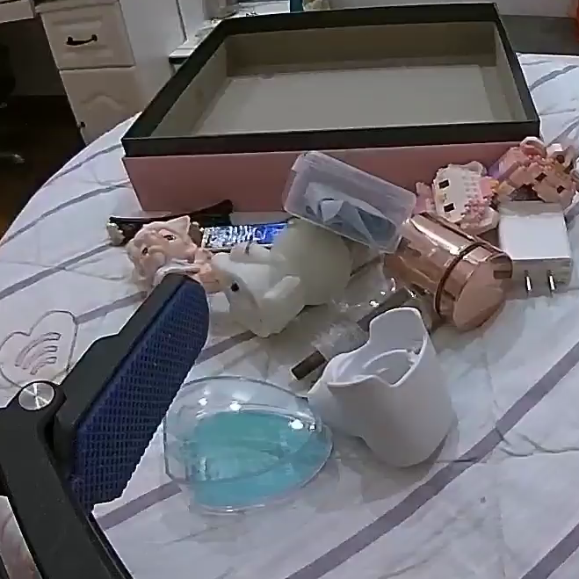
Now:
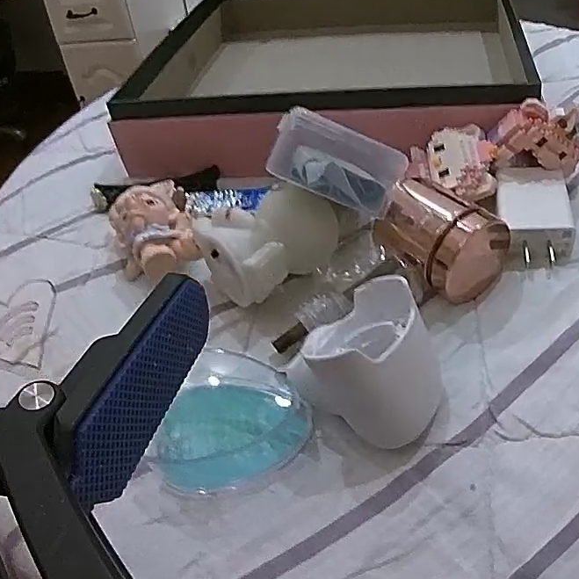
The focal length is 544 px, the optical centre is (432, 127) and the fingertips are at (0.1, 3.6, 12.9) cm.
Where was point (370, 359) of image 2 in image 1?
[387, 384]
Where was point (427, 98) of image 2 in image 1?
[430, 136]
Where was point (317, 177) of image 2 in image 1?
[332, 216]
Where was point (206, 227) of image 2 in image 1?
[225, 262]
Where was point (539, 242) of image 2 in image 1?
[540, 272]
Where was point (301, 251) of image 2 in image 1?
[317, 284]
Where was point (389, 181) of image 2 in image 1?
[398, 217]
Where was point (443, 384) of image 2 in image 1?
[453, 406]
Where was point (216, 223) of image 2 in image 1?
[235, 258]
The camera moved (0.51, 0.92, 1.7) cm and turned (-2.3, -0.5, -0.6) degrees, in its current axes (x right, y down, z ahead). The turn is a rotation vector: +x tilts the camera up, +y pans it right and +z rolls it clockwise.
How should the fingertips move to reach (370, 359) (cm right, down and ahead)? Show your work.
Match in image 1: (387, 384)
Lens distortion: significant, but it mostly cancels in the depth
Without the rotation = (387, 384) rotated by (2.3, 0.5, 0.6) degrees = (390, 357)
Parallax in x = 390 - 370 = 20 px
Pixels from centre = 390 - 432 = -42 px
Depth = (focal length * move right - pixels from centre * move ahead) / parallax = (544 * 0.51 - (-42) * 1.7) / 20 = (277.44 - (-71.4)) / 20 = 348.84 / 20 = 17.4 cm
Right of the camera: about -2.1 cm
Down from the camera: about 8.0 cm
Offset = (right, down, depth) - fingertips = (-2.1, 8.0, 17.4) - (0.1, 3.6, 12.9) = (-2.2, 4.4, 4.5) cm
Between the fingers? no
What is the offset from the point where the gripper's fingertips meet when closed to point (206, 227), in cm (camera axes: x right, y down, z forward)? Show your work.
Match in image 1: (225, 262)
Lens distortion: significant, but it mostly cancels in the depth
Without the rotation = (225, 262) rotated by (2.3, 0.5, 0.6) degrees = (231, 237)
Parallax in x = 231 - 206 = 25 px
Pixels from centre = 231 - 432 = -201 px
Depth = (focal length * move right - pixels from centre * move ahead) / parallax = (544 * 0.51 - (-201) * 1.7) / 25 = (277.44 - (-341.7)) / 25 = 619.14 / 25 = 24.8 cm
Right of the camera: about -11.1 cm
Down from the camera: about 4.9 cm
Offset = (right, down, depth) - fingertips = (-11.1, 4.9, 24.8) - (0.1, 3.6, 12.9) = (-11.2, 1.3, 11.9) cm
Between the fingers? no
